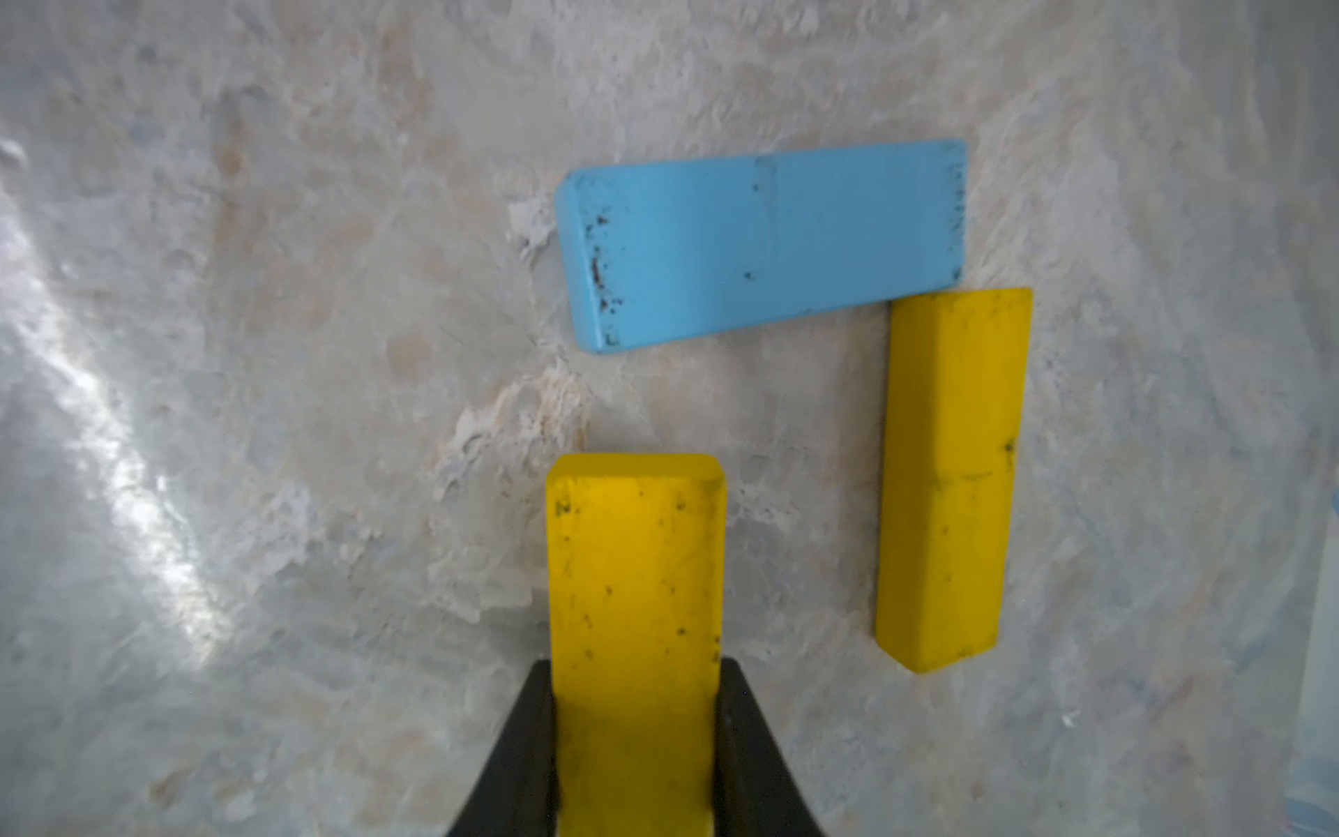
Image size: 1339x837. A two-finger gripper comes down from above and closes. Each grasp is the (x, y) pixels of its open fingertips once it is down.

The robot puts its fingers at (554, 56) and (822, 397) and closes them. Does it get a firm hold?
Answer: Yes

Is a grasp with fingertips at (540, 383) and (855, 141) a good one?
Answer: No

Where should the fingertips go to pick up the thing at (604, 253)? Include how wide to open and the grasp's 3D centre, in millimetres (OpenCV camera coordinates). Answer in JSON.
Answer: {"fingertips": [[619, 58], [833, 391]], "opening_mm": 79, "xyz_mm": [21, -34, 99]}

